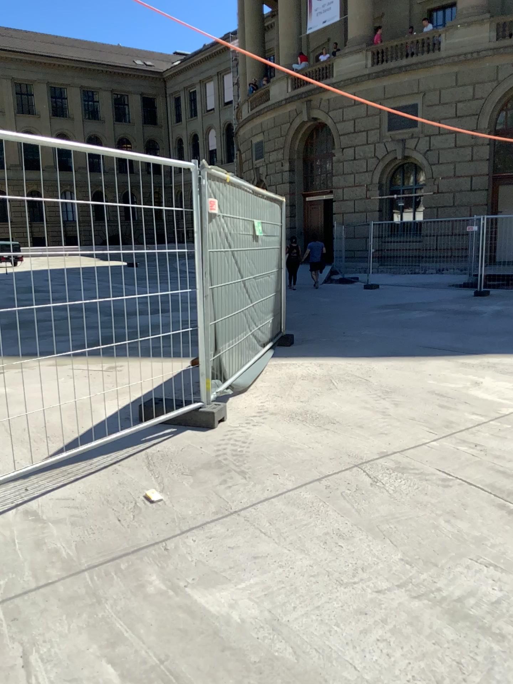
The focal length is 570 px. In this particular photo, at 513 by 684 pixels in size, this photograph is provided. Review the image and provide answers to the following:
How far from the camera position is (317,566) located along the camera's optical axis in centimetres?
252

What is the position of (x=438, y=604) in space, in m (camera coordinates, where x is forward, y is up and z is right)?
(2.25, -1.04, 0.71)

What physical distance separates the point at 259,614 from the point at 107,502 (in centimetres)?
128

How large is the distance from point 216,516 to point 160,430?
1375mm

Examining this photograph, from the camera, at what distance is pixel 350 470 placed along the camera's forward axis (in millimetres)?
3523

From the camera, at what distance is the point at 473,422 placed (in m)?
4.40

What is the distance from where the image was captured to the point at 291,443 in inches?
157

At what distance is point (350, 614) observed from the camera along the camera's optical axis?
2197 mm

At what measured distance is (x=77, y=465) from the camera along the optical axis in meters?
3.69

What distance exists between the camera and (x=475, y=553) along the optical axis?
2584 mm

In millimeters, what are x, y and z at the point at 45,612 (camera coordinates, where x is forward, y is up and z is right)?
(2250, -1078, -841)

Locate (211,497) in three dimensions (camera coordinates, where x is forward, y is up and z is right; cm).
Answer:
(321, -89, -26)

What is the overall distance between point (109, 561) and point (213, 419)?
6.46ft

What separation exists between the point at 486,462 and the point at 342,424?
111cm

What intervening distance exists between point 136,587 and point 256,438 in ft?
6.00

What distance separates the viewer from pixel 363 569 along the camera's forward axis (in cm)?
249

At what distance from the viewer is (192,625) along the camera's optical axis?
2156 millimetres
